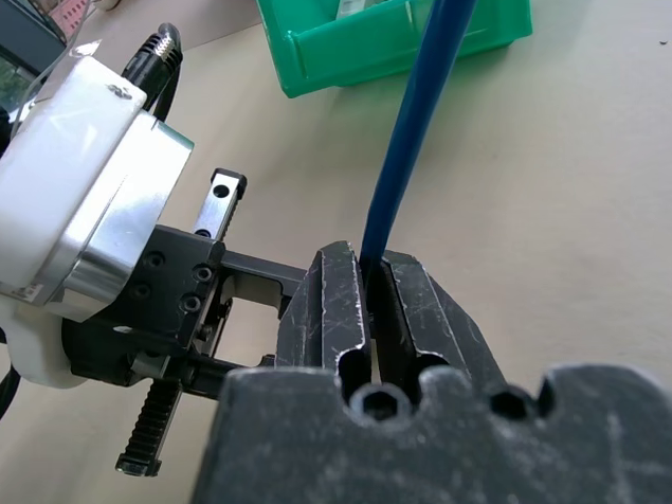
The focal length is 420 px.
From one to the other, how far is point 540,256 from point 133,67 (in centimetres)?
14.0

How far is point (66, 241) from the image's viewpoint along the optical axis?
0.076 meters

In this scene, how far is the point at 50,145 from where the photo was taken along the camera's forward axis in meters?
0.076

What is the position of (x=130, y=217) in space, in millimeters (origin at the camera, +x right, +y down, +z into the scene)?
(-42, -7, 84)

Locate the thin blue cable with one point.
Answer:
(416, 136)

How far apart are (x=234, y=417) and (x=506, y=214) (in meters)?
0.142

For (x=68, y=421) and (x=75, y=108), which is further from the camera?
(x=68, y=421)

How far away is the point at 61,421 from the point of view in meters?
0.241

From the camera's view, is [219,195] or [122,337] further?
[219,195]

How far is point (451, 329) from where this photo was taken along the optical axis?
7.1 cm

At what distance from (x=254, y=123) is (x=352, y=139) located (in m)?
0.084

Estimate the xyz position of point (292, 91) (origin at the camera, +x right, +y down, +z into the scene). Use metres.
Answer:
(-0.023, -0.084, 0.218)

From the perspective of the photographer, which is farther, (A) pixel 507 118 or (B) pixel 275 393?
(A) pixel 507 118

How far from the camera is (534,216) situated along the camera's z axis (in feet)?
0.508

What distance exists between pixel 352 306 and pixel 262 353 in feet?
0.401

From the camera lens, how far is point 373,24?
187 millimetres

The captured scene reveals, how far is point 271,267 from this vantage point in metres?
0.155

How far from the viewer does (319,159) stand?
22.8cm
